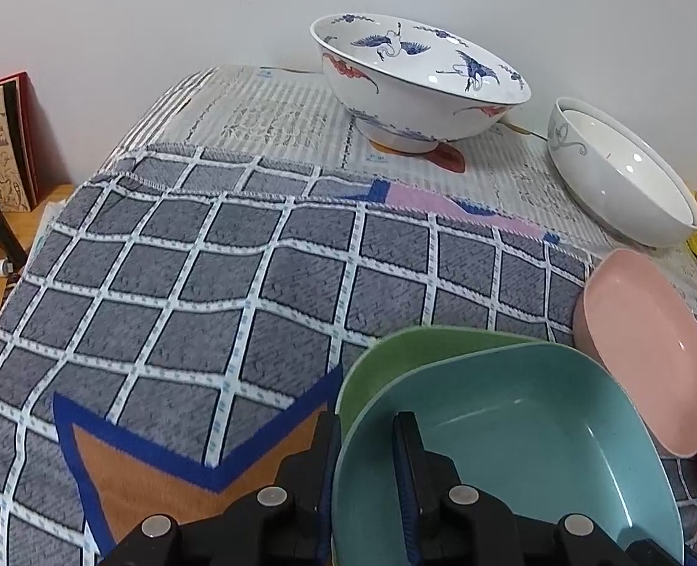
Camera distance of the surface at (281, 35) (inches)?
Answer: ~13.3in
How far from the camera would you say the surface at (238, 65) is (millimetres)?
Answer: ~359mm
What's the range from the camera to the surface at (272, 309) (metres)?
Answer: ~0.165m
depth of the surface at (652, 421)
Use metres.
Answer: ~0.179m
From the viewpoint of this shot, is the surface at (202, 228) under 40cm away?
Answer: Yes
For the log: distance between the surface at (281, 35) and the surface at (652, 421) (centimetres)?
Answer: ~47.2cm
